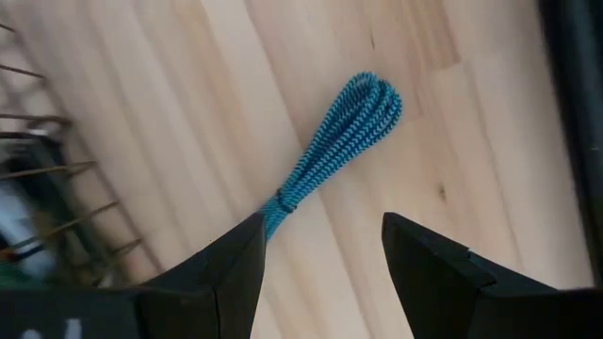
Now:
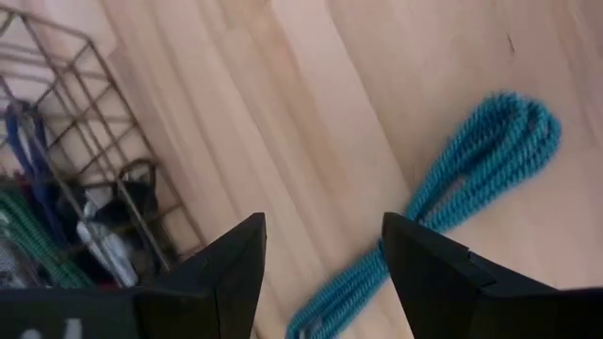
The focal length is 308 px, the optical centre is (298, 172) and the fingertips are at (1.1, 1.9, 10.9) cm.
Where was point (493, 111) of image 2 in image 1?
[357, 87]
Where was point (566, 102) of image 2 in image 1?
[405, 82]
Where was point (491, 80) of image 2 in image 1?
[358, 64]
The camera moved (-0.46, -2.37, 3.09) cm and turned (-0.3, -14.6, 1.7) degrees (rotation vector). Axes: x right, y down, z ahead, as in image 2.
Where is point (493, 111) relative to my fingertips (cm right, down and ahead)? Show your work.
In image 1: (357, 87)
Lens distortion: small
Corrected for the turn = (357, 87) rotated by (0.3, 14.6, -1.7) degrees = (442, 75)
Parallax in x = 442 - 493 = -51 px
Pixels from centre = 442 - 298 = 144 px
Depth = (focal length * move right - pixels from centre * move ahead) / parallax = (308 * (-0.46) - 144 * 3.09) / (-51) = (-141.68 - 444.96) / (-51) = -586.64 / (-51) = 11.5 cm
Right of the camera = (x - centre x) * depth / focal length = (493 - 298) * 11.5 / 308 = 7.3 cm
Down from the camera = (y - centre y) * depth / focal length = (111 - 172) * 11.5 / 308 = -2.3 cm
Offset = (right, down, depth) - fingertips = (7.3, -2.3, 11.5) - (1.1, 1.9, 10.9) = (6.2, -4.2, 0.6) cm
Between the fingers? no
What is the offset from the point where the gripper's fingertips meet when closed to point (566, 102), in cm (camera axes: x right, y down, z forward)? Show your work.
In image 1: (405, 82)
Lens distortion: small
Corrected for the turn = (405, 82) rotated by (0.3, 14.6, -1.7) degrees = (501, 63)
Parallax in x = 501 - 566 = -65 px
Pixels from centre = 501 - 298 = 203 px
Depth = (focal length * move right - pixels from centre * move ahead) / parallax = (308 * (-0.46) - 203 * 3.09) / (-65) = (-141.68 - 627.27) / (-65) = -768.95 / (-65) = 11.8 cm
Right of the camera = (x - centre x) * depth / focal length = (566 - 298) * 11.8 / 308 = 10.3 cm
Down from the camera = (y - centre y) * depth / focal length = (102 - 172) * 11.8 / 308 = -2.7 cm
Offset = (right, down, depth) - fingertips = (10.3, -2.7, 11.8) - (1.1, 1.9, 10.9) = (9.2, -4.6, 0.9) cm
Between the fingers? no
